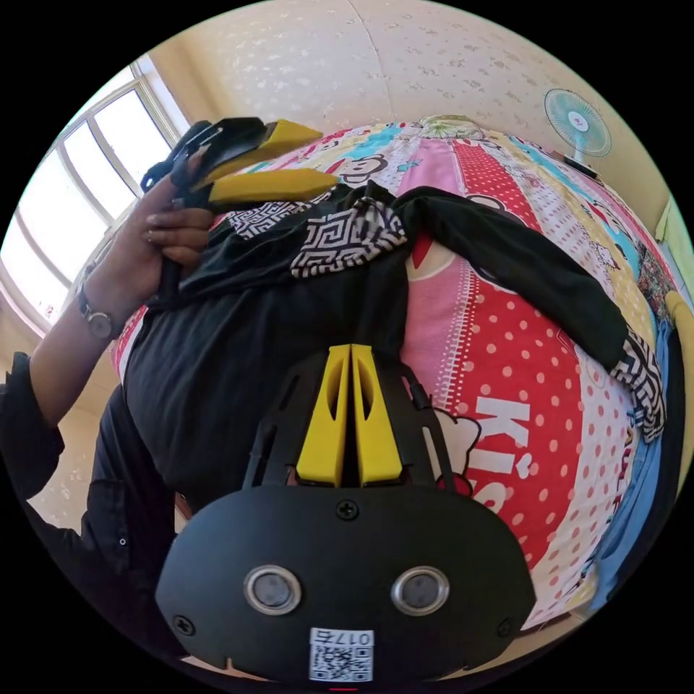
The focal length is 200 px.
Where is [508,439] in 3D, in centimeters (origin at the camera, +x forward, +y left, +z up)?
(10.9, -11.3, -6.0)

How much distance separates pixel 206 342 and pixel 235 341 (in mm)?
51

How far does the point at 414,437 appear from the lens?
6.9 centimetres

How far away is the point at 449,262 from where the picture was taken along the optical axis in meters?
0.203

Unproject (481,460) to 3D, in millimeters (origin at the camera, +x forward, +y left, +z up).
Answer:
(108, -90, -72)

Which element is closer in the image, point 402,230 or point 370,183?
point 402,230

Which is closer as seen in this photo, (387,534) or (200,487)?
(387,534)

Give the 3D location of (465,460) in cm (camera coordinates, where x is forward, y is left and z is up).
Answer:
(11.1, -7.8, -7.1)

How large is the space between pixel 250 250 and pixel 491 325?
344mm

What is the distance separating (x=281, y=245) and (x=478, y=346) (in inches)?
11.12

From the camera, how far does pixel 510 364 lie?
13.3 cm

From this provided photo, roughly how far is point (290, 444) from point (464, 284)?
0.210 meters

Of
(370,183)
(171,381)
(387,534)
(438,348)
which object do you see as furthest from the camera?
(370,183)

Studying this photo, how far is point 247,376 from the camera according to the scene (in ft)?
0.613

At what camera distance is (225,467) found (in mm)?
145

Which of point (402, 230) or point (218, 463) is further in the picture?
point (402, 230)

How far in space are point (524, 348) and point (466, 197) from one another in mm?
294

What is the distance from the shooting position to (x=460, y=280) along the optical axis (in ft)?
0.615

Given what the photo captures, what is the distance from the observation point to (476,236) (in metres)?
0.191

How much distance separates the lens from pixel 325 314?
20.2 centimetres

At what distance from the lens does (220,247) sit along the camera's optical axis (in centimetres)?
31.9

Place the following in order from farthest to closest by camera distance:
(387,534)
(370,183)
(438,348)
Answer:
(370,183)
(438,348)
(387,534)

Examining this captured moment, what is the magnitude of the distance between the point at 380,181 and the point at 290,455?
0.521 m
